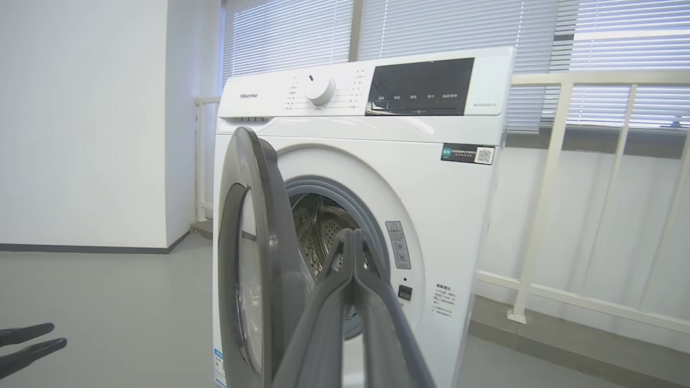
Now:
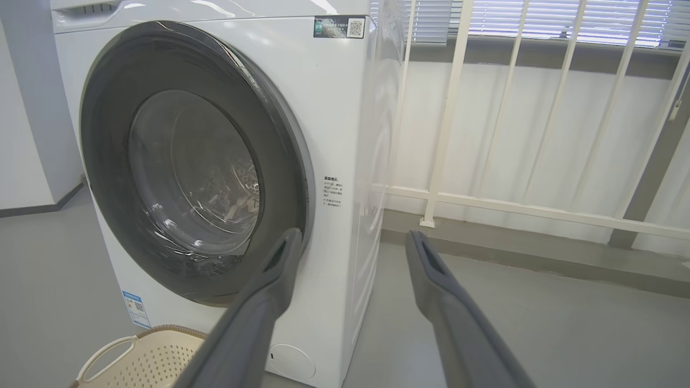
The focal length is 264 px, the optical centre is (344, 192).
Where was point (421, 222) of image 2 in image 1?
[509, 315]
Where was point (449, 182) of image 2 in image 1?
[544, 273]
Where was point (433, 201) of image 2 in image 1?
[525, 293]
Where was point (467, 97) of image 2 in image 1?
[564, 184]
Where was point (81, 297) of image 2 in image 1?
[174, 343]
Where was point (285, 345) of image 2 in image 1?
out of view
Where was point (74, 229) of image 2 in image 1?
[174, 272]
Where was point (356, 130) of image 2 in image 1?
[476, 245]
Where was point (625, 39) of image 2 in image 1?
out of view
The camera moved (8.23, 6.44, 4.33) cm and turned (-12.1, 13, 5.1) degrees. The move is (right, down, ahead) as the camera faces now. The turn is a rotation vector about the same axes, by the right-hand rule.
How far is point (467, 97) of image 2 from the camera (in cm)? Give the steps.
Same point in image 1: (564, 184)
Lens distortion: small
Without the rotation = (564, 184) rotated by (12.1, -13, -5.1) degrees = (479, 117)
Disparity in y = 117 − 97 = 20 px
Pixels from centre = 117 − 192 = -75 px
Depth = (focal length × move down − pixels from centre × move ahead) ÷ disparity = (264 × 6.44 − (-75) × 4.33) ÷ 20 = (1700.16 − (-324.75)) ÷ 20 = 2024.91 ÷ 20 = 101.2 cm
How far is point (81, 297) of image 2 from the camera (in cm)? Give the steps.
Same point in image 1: (174, 343)
Lens distortion: too large to triangulate
Estimated depth ≈ 75.7 cm
